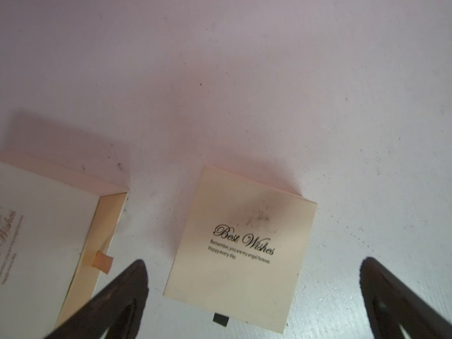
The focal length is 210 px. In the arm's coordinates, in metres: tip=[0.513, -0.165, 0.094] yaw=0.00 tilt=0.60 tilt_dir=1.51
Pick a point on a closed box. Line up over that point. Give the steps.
Closed box: at (238, 249)
Spot straight below the gripper: (248, 246)
Error right in the image: about -0.006 m
Error up in the image: about -0.001 m
Image right, in the arm's axes = (cos(yaw), sin(yaw)) = (cos(0.00), sin(0.00)) = (1.000, 0.000)
Image up, in the arm's axes = (-sin(yaw), cos(yaw)) = (0.000, 1.000)
Move = error right * image right + error up * image up = -0.006 * (1.000, 0.000) + (-0.001) * (0.000, 1.000) = (-0.006, -0.001) m
New position = tip + move = (0.513, -0.165) + (-0.006, -0.001) = (0.507, -0.166) m
Length of the move = sqrt((-0.006)^2 + (-0.001)^2) = 0.006 m
Already lined up (within 0.02 m)? 0.006 < 0.02, so yes
